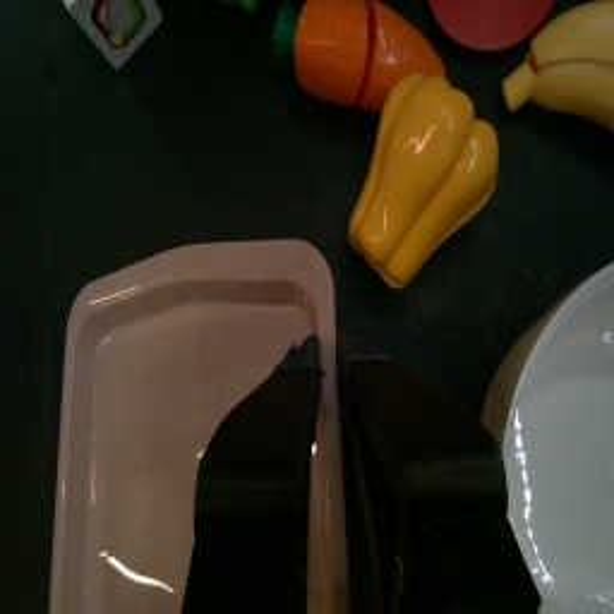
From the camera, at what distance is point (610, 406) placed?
0.513 ft

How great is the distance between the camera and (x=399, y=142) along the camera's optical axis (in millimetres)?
142

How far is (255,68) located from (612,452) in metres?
0.218

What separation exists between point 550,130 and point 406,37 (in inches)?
3.10

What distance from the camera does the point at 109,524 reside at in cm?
17.2

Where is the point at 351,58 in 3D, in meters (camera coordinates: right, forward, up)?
(0.020, 0.163, 0.082)

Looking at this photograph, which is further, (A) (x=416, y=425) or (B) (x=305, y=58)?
(B) (x=305, y=58)

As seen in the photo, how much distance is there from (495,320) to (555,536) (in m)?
0.070

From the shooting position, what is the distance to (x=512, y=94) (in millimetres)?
169

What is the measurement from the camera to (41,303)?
0.209m

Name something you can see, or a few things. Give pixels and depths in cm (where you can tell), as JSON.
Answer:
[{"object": "plate", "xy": [169, 408]}, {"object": "yellow pepper", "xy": [420, 173], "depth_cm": 14.0}]

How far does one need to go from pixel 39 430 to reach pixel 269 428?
0.178 m

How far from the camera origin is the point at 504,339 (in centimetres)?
16.8

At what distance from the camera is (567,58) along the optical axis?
157mm

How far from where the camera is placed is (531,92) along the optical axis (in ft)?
0.550

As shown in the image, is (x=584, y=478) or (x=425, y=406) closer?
(x=425, y=406)

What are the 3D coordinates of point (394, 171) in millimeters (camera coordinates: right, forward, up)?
(34, 144, 39)

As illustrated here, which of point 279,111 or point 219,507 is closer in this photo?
point 219,507
